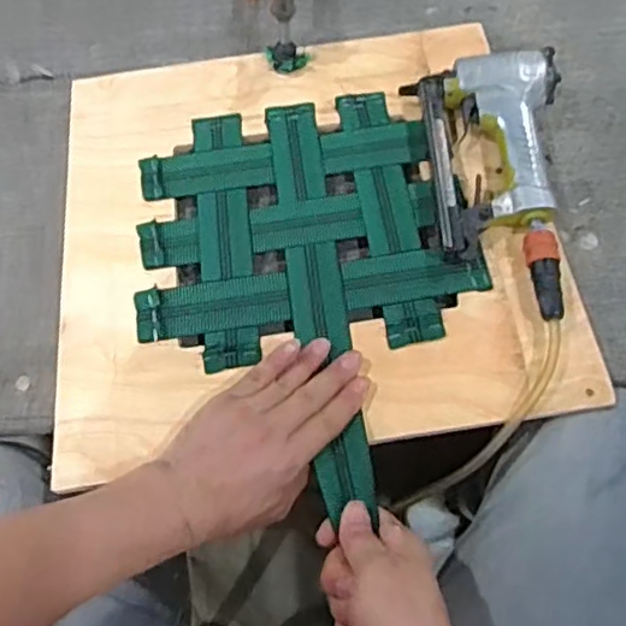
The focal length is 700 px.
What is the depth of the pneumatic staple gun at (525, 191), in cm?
60.8
